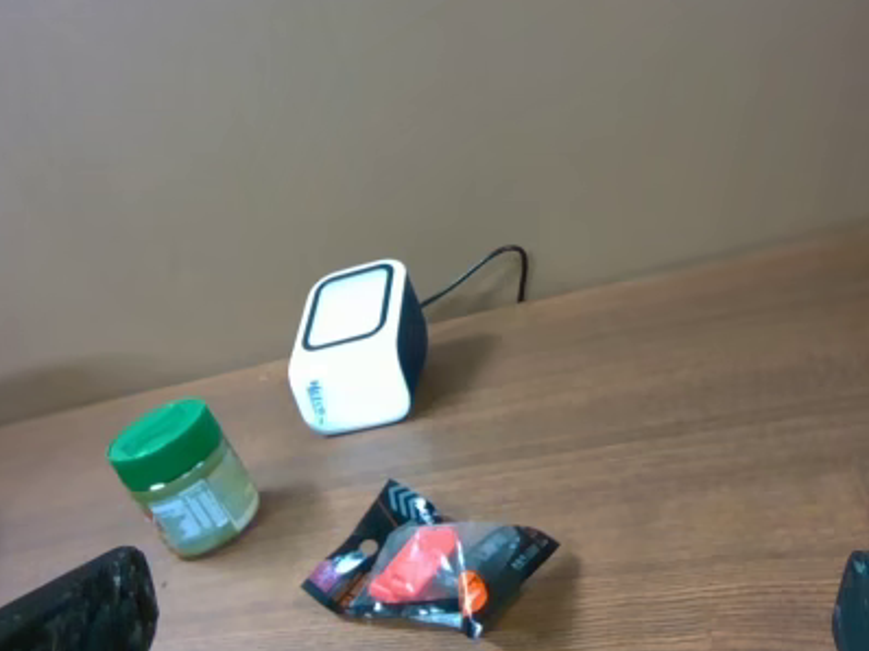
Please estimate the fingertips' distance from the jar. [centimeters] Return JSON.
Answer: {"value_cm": 38.6}
